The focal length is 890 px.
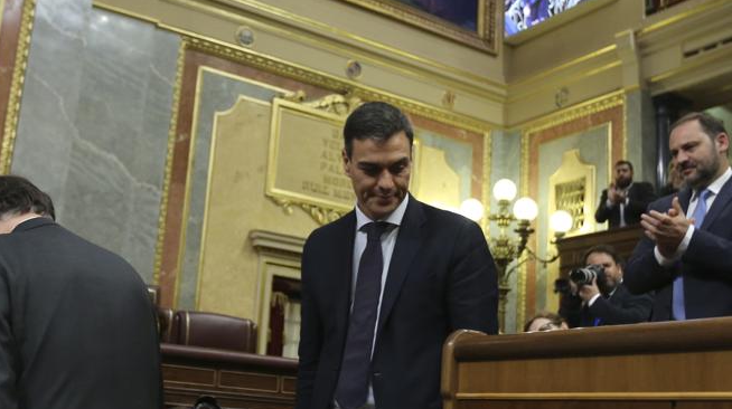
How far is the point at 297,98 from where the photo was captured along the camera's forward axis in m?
9.05

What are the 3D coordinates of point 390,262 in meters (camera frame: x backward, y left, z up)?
(-1.87, -0.05, -0.12)

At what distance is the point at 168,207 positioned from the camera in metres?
8.04

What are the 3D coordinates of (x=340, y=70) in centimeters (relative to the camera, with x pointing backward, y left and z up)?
(-940, 26, 139)

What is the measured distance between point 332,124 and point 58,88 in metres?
2.94

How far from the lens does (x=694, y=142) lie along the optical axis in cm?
232

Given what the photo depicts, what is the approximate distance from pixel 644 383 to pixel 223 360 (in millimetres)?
3542

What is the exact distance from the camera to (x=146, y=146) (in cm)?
794

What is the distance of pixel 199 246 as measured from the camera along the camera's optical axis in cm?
815

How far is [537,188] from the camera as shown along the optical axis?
9803 mm

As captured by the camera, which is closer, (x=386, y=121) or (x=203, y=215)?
(x=386, y=121)

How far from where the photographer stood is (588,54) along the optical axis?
31.4 ft

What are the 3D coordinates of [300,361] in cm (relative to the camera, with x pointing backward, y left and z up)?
(-199, 15, -35)

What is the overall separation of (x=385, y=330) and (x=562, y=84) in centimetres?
842

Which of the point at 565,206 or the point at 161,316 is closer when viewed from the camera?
the point at 161,316

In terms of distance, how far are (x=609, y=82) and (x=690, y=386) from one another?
847cm

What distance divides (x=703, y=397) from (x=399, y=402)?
669 millimetres

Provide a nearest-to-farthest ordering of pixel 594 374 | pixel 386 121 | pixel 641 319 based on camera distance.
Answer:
1. pixel 594 374
2. pixel 386 121
3. pixel 641 319

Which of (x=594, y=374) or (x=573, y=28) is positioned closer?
(x=594, y=374)

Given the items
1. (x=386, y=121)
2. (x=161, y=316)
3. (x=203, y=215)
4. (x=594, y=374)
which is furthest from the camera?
(x=203, y=215)

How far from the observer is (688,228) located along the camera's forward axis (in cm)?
207

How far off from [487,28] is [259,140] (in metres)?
3.41

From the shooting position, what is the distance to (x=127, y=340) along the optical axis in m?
1.61
